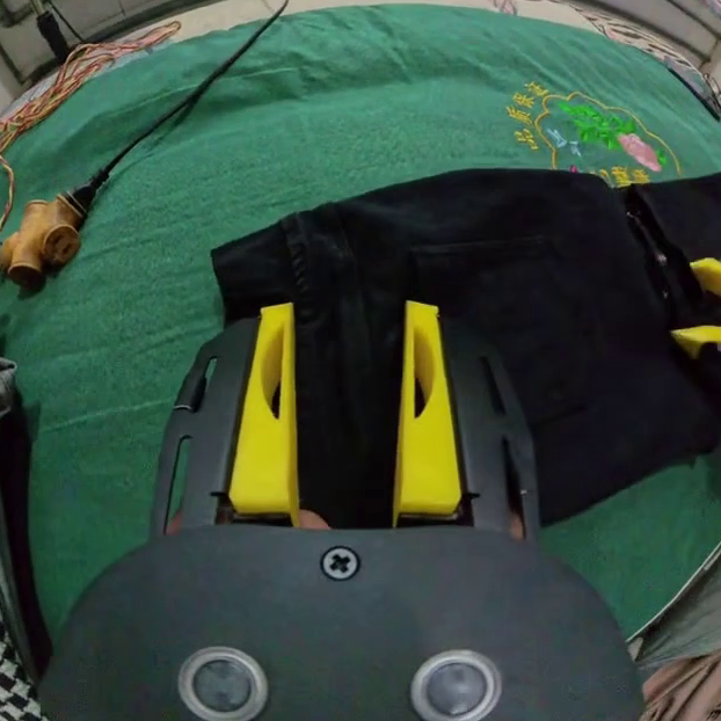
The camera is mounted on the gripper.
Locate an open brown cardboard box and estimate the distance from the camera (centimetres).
I don't see the open brown cardboard box anywhere in the frame.
